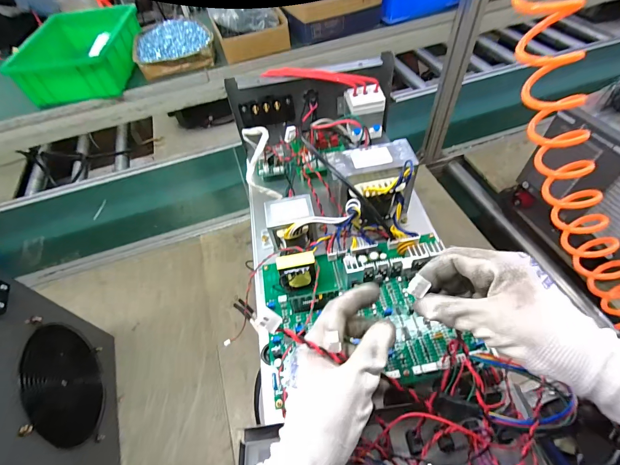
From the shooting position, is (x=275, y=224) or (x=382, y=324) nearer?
(x=382, y=324)

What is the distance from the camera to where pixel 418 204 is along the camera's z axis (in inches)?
19.80

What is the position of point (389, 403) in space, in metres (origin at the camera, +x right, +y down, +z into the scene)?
(0.087, 0.188, 0.346)

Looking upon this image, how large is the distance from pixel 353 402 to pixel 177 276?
0.714 metres

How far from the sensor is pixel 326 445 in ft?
0.668

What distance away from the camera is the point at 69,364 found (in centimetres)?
53.5

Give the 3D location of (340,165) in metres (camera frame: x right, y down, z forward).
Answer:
(0.040, -0.089, 0.417)

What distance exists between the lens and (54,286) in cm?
82.2

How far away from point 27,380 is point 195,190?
0.741 meters

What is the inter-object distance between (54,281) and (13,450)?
20.97 inches

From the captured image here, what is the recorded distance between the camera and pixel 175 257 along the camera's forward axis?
0.854 metres

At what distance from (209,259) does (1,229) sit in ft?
2.460

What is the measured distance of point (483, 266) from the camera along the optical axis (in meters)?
0.234

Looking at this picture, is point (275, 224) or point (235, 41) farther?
point (235, 41)

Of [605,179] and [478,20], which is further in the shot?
[478,20]

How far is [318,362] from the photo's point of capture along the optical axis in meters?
0.231

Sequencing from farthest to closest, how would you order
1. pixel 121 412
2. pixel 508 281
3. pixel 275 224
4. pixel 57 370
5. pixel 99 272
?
pixel 99 272
pixel 121 412
pixel 57 370
pixel 275 224
pixel 508 281

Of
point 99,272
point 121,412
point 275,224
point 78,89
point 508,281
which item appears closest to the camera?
point 508,281

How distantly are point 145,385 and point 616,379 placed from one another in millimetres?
759

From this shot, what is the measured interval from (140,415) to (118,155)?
0.893 meters

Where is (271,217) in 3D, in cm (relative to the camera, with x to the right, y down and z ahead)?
(-5.3, -2.1, 43.9)

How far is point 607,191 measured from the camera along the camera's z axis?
60.0 centimetres

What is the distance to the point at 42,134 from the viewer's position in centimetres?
60.4
